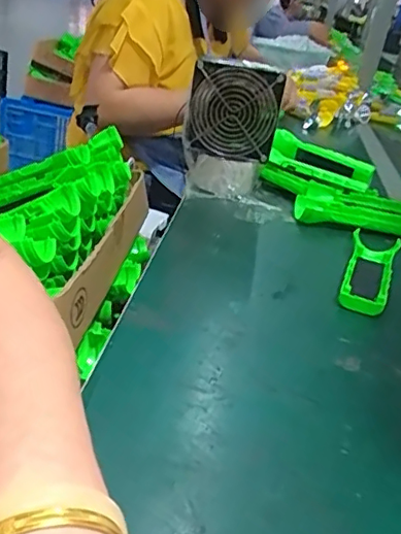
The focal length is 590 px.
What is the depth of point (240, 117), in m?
0.790
